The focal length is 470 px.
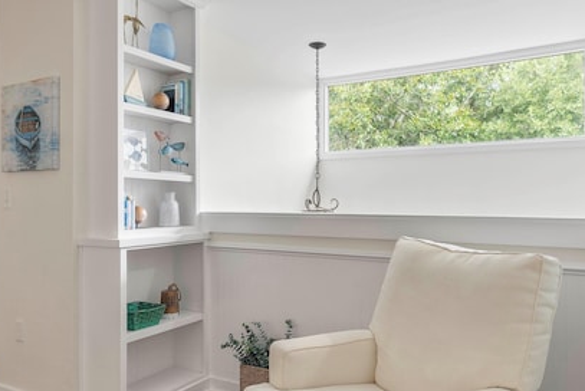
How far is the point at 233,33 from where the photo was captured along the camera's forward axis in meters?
3.39

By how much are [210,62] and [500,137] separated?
8.09 feet

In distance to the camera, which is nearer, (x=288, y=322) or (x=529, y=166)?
(x=288, y=322)

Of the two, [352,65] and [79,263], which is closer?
[79,263]

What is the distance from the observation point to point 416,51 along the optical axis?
3.77 m

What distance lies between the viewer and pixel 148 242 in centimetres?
243

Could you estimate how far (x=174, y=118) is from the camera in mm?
2669

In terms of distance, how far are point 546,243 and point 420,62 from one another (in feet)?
8.52

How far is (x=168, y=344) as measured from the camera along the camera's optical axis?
2936mm

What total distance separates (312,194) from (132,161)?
7.92ft

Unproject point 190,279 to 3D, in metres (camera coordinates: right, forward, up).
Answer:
(-0.62, 2.91, -0.51)

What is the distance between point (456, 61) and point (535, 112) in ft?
2.60

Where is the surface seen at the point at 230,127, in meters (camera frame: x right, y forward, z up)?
(-0.51, 3.94, 0.57)

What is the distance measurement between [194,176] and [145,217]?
367 mm

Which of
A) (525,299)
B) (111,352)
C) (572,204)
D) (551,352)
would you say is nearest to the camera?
(525,299)

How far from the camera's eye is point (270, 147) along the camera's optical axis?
172 inches

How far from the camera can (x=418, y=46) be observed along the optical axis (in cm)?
365

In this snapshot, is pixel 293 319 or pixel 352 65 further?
pixel 352 65

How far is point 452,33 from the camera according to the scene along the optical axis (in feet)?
11.0

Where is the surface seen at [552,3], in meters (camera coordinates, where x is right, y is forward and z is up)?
(1.58, 2.83, 1.17)

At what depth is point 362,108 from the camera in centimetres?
453

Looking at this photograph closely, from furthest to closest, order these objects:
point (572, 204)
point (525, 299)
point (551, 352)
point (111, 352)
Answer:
point (572, 204)
point (111, 352)
point (551, 352)
point (525, 299)

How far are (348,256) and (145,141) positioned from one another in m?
1.31
